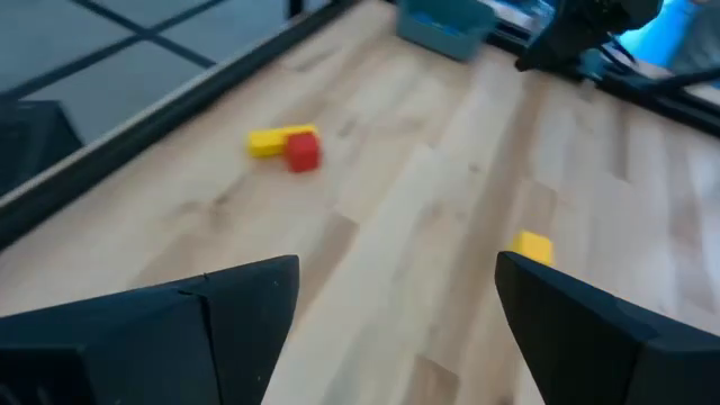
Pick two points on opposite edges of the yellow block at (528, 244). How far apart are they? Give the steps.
Actual span ~ 3.6 cm
Edge pixels: (515, 238), (552, 254)
Span in pixels = sqrt((552 - 515)**2 + (254 - 238)**2) = 40 px
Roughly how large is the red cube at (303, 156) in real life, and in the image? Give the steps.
Actual span ~ 3.9 cm
Edge pixels: (299, 133), (306, 170)
Span in pixels = sqrt((306 - 299)**2 + (170 - 133)**2) = 38 px
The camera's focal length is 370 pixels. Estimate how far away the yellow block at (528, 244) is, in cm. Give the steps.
Distance from the camera = focal length * actual span / span in pixels = 370 * 3.6 / 40 = 33.3 cm
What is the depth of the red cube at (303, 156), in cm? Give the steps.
Distance from the camera = focal length * actual span / span in pixels = 370 * 3.9 / 38 = 38.0 cm
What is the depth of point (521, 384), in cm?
28.9
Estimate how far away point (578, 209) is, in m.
0.424
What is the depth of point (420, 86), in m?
0.521
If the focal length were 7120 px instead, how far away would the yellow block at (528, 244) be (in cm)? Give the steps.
Distance from the camera = focal length * actual span / span in pixels = 7120 * 3.6 / 40 = 640.8 cm
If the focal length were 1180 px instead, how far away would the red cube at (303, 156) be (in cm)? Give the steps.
Distance from the camera = focal length * actual span / span in pixels = 1180 * 3.9 / 38 = 121.1 cm
